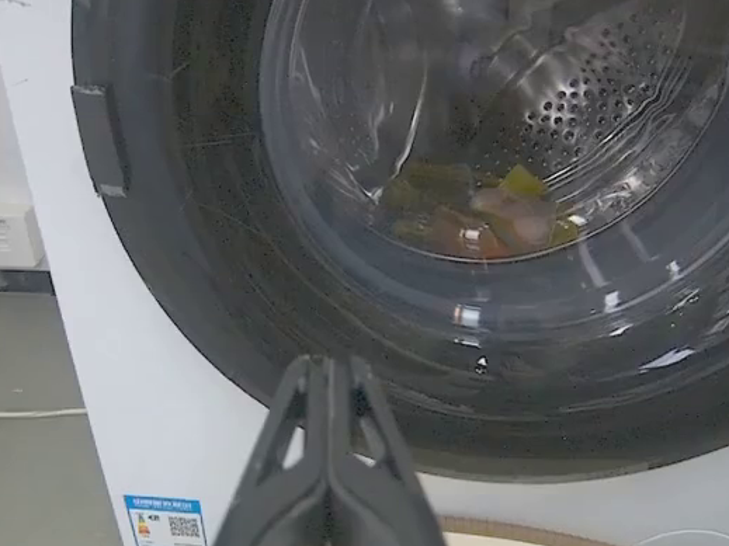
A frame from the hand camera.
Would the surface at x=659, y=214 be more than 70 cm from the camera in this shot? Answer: No
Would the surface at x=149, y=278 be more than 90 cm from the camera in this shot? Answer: No
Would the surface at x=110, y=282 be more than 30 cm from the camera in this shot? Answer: Yes
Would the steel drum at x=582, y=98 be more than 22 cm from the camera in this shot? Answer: Yes
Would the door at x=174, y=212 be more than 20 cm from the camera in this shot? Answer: Yes
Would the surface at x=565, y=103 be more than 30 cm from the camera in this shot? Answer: Yes
